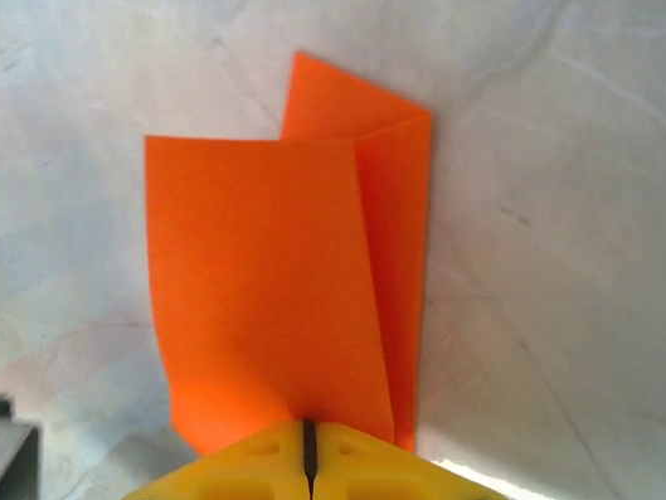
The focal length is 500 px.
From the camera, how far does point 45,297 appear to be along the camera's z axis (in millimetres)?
179

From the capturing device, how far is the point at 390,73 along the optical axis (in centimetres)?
7.4

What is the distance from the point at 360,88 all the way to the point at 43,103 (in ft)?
0.326

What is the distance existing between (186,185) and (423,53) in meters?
0.044

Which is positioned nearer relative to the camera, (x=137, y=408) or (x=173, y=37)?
(x=173, y=37)

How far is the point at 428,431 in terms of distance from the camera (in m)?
0.096

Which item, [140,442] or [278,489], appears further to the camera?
[140,442]

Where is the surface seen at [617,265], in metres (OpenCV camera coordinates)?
(0.037, 0.002, 0.067)

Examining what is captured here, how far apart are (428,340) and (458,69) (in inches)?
1.78

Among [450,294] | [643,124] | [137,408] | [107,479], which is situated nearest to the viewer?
[643,124]

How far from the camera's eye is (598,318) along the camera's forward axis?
71 mm

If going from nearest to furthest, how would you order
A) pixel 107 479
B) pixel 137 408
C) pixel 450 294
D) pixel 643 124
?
pixel 643 124 → pixel 450 294 → pixel 137 408 → pixel 107 479

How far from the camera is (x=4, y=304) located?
0.208 metres

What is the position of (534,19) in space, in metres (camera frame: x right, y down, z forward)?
(0.024, -0.028, 0.062)

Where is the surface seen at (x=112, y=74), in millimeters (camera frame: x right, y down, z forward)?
(-50, -39, 109)

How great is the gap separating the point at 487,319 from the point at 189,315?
0.054m

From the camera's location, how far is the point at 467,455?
0.306ft

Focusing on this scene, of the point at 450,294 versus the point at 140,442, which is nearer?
the point at 450,294

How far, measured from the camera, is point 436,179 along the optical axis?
76 mm

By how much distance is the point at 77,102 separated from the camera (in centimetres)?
12.0

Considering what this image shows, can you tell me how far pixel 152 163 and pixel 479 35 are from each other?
56mm

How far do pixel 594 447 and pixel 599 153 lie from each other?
1.81 inches

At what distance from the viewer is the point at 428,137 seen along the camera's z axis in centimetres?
7.4
